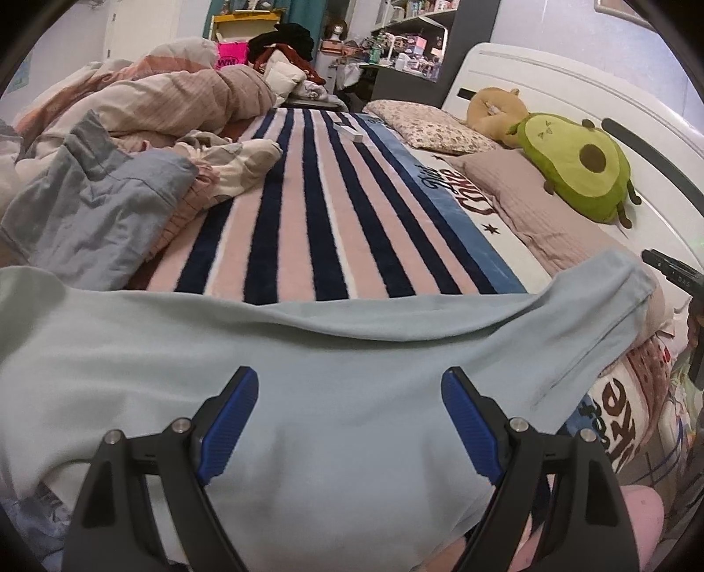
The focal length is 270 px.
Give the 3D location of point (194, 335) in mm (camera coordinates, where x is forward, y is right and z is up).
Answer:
(176, -116, -30)

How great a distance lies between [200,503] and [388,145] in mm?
828

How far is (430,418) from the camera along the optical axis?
17.6 centimetres

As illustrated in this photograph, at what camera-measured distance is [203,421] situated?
0.071 meters

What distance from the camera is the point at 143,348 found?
152 millimetres

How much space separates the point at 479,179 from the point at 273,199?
1.646ft

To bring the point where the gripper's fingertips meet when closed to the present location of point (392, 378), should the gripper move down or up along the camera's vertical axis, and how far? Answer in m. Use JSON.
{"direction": "down", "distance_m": 0.027}

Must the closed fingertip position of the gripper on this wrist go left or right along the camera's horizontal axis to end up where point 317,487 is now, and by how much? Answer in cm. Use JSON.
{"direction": "left", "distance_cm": 1.9}

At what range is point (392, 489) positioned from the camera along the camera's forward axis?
0.138m

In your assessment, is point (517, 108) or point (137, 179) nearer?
point (137, 179)

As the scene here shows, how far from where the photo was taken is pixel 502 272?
35.2 centimetres

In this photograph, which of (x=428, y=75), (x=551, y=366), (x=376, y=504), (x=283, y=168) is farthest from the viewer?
(x=428, y=75)

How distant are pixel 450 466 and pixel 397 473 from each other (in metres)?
0.038

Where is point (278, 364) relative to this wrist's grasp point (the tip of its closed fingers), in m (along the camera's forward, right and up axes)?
(0.057, -0.051, -0.014)

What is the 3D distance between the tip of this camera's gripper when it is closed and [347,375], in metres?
0.067

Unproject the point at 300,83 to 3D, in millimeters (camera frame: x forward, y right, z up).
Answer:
(1338, -324, 1388)

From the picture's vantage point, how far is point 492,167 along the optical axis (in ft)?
1.795

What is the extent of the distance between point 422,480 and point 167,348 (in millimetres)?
200

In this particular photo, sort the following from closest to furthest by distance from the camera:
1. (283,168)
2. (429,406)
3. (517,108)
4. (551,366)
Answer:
(429,406) → (551,366) → (283,168) → (517,108)

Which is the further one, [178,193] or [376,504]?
[178,193]

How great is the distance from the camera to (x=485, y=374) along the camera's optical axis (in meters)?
0.210

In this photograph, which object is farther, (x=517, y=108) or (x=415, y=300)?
(x=517, y=108)

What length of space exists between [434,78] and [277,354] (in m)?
1.559

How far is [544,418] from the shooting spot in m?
0.185

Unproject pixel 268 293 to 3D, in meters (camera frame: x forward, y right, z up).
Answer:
(0.241, -0.075, 0.003)

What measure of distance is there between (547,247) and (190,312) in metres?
0.528

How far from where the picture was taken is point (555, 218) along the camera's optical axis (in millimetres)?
407
